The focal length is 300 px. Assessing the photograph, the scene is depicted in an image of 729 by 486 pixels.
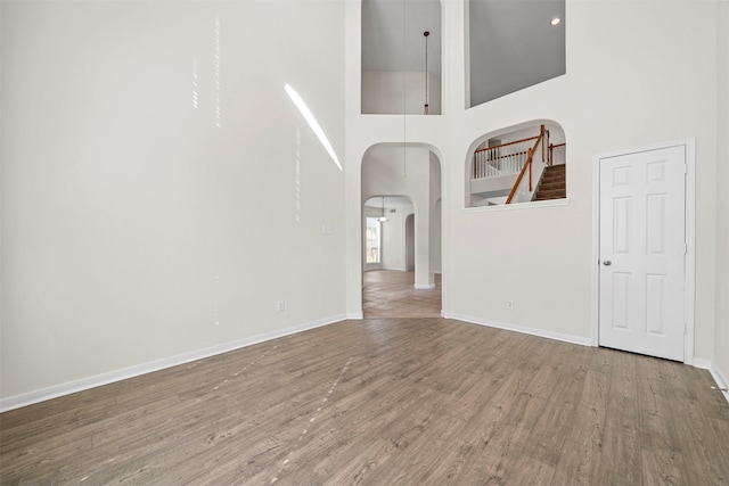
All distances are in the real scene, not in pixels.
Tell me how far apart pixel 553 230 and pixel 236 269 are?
3793 millimetres

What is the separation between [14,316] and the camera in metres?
2.16

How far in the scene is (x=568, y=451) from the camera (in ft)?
5.53

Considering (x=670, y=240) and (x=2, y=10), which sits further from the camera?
(x=670, y=240)

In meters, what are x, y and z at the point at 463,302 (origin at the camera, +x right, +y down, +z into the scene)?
(1.49, 0.90, 4.54)

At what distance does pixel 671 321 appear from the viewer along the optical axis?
295 centimetres

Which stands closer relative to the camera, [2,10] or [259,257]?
[2,10]

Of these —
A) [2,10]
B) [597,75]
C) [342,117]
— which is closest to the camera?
[2,10]

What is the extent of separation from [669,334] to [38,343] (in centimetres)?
550

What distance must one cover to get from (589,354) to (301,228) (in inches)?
142

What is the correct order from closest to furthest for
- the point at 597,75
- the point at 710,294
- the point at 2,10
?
the point at 2,10 < the point at 710,294 < the point at 597,75

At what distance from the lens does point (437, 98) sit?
811 centimetres

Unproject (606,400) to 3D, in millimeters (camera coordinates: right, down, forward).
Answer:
(1807, 1174, 2240)

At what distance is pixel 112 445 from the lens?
1769mm

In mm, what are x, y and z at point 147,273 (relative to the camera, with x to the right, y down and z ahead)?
(-1988, 282, 2748)

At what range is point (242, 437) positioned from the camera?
5.99 ft

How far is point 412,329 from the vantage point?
4047 millimetres

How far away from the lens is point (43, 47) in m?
2.26

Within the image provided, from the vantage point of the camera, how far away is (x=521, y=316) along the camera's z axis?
3943 mm

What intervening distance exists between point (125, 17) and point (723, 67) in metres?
5.14

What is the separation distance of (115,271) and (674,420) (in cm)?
433

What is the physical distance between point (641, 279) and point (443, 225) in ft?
7.84

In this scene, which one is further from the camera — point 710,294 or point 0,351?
point 710,294
